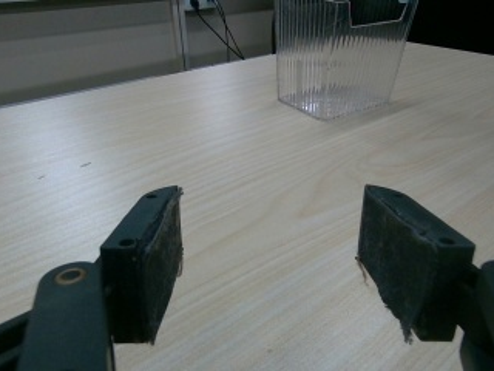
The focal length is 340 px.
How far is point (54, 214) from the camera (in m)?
0.211
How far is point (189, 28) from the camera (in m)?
1.516
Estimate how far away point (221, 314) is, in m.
0.150
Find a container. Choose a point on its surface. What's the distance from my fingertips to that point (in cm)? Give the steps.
Where the fingertips would meet: at (274, 208), depth ≈ 11.4 cm
Container: at (340, 36), depth ≈ 27.9 cm
Forward = object depth − fingertip depth = 27.9 − 11.4 = 16.5 cm
Right of the fingertips ≈ 7.0 cm
Down from the fingertips ≈ -13.2 cm
Total distance = √(forward² + right² + down²) = √(16.5² + 7.0² + (-13.2)²) = 22.3 cm
